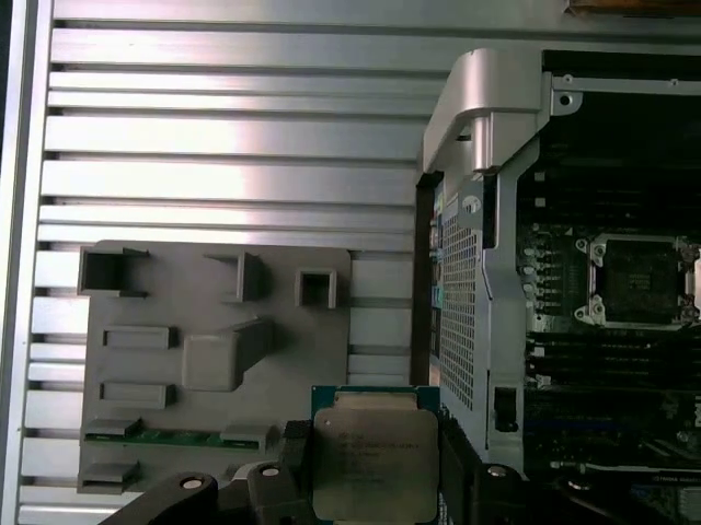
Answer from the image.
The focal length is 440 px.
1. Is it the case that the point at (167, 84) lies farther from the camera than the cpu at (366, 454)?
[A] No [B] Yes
[B]
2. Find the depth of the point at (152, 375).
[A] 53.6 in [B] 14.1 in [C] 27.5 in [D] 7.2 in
[B]
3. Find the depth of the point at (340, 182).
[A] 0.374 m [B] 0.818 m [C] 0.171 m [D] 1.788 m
[A]
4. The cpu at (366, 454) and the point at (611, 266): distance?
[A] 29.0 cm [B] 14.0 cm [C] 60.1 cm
[A]
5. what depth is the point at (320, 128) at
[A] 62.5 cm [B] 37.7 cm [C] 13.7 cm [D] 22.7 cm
[B]
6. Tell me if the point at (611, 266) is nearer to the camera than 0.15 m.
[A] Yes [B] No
[B]
